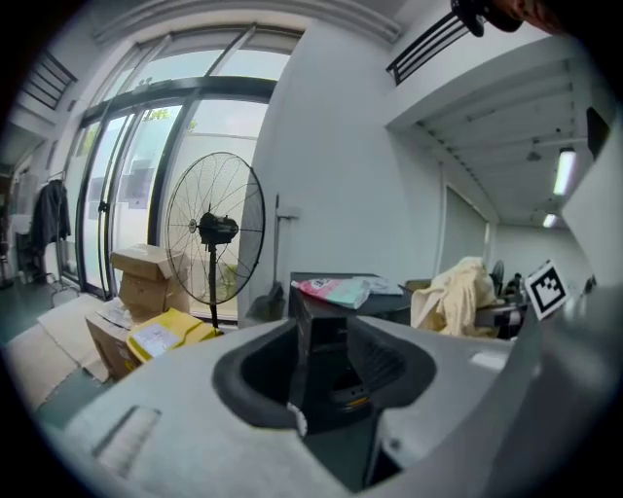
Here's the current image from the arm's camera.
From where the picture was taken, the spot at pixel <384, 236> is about 1368 mm away.
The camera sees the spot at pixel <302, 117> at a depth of 996 mm.
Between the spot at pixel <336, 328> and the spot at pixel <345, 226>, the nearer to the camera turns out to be the spot at pixel <336, 328>.
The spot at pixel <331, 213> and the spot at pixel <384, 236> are 608 mm apart.
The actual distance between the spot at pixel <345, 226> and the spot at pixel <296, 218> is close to 415 mm.
